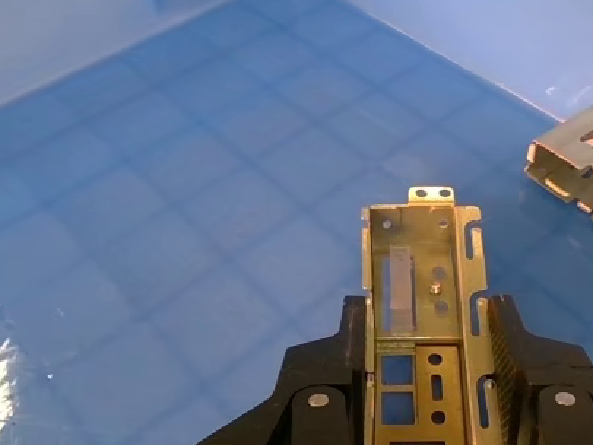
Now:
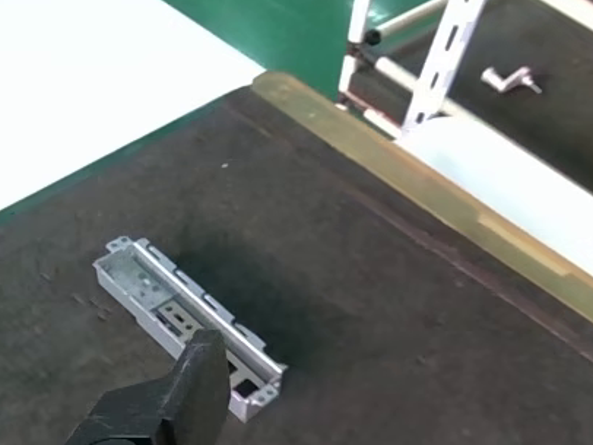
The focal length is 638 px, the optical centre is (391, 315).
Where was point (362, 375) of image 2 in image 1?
out of view
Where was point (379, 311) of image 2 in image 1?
out of view
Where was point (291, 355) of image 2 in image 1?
out of view
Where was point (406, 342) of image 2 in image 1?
out of view
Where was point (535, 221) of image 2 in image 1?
out of view
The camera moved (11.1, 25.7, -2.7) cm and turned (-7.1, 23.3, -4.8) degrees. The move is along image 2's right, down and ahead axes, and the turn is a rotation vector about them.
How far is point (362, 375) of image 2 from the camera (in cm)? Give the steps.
Same point in image 1: out of view, so can't triangulate
Depth by eye ≈ 39.4 cm
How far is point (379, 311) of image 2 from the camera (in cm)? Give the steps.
Same point in image 1: out of view, so can't triangulate
Depth by eye ≈ 42.3 cm
